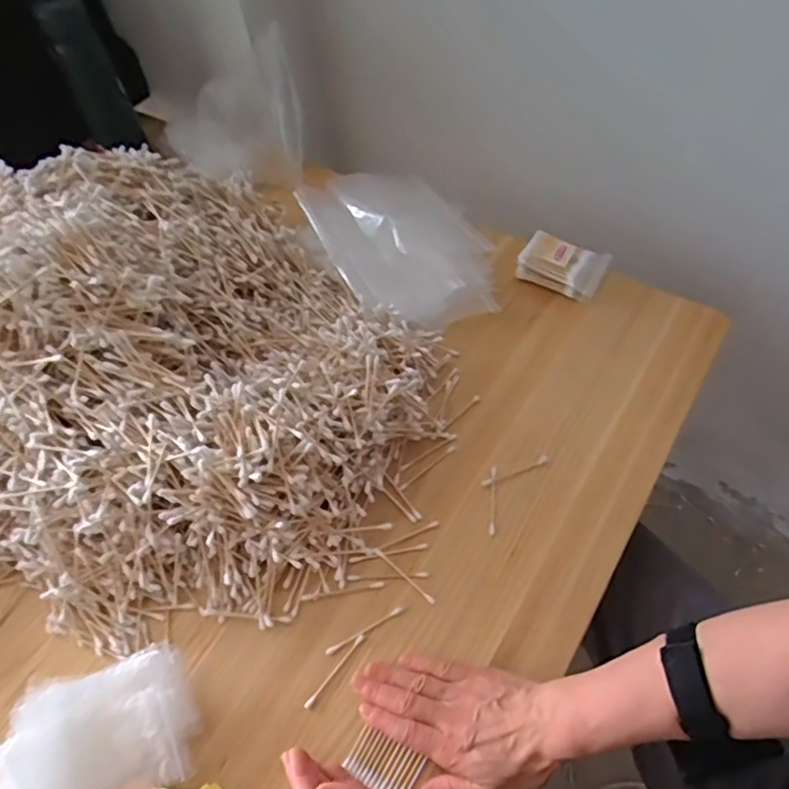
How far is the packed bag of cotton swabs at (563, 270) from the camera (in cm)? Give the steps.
Opposite edges: (521, 251), (601, 281)
Physical span ≈ 9.2 cm
Span in the image = √((601 − 521)² + (281 − 251)²) = 85 px
Focal length ≈ 610 px
Depth = focal length × physical span ÷ span in the image = 610 × 9.2 ÷ 85 = 66.0 cm
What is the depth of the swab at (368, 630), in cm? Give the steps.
Opposite edges: (326, 654), (404, 607)
Physical span ≈ 7.5 cm
Span in the image = √((404 − 326)² + (654 − 607)²) = 91 px
Depth = focal length × physical span ÷ span in the image = 610 × 7.5 ÷ 91 = 50.3 cm
